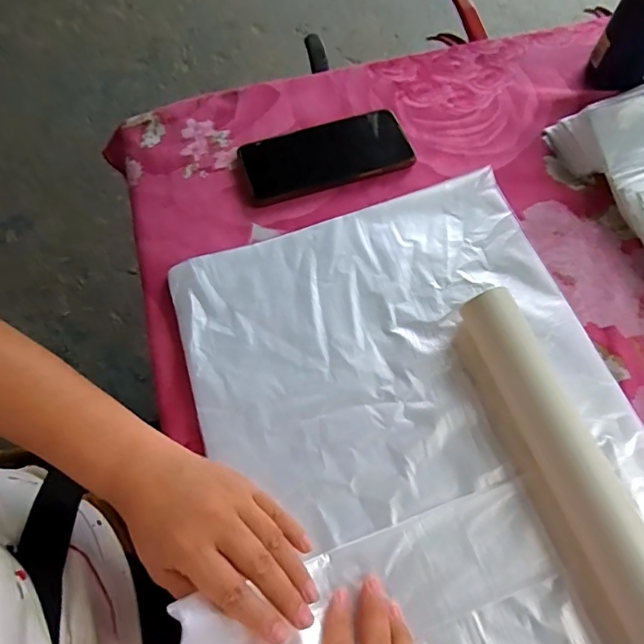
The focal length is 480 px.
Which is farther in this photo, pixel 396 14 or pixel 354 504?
pixel 396 14

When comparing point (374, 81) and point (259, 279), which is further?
point (374, 81)

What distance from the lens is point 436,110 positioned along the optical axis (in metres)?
0.494

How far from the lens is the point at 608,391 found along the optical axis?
354 mm

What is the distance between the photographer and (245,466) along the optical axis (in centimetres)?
33.8

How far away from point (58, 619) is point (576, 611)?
32.2 cm

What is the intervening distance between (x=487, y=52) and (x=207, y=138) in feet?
1.061

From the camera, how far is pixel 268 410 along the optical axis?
0.358 metres

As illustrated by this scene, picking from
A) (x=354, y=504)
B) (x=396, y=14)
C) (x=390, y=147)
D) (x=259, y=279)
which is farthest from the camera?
(x=396, y=14)

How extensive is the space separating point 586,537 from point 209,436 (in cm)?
26.4

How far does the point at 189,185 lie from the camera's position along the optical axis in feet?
1.518

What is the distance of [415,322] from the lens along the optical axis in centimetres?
38.4

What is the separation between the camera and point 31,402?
0.292 meters

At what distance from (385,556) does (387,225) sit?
265mm

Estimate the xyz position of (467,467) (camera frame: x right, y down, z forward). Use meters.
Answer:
(0.102, 0.103, 0.336)

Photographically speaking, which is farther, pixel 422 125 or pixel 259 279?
pixel 422 125

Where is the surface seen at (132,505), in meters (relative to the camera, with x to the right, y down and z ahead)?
(-0.114, 0.111, 0.287)

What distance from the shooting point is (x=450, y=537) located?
31.7 centimetres

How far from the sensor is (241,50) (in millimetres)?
1403

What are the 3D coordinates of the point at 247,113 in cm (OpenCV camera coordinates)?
(-7.6, -21.4, 48.8)

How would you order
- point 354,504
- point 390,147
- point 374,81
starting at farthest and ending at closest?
point 374,81, point 390,147, point 354,504

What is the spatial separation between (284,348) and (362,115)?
260mm

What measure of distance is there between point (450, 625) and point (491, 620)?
0.026 meters
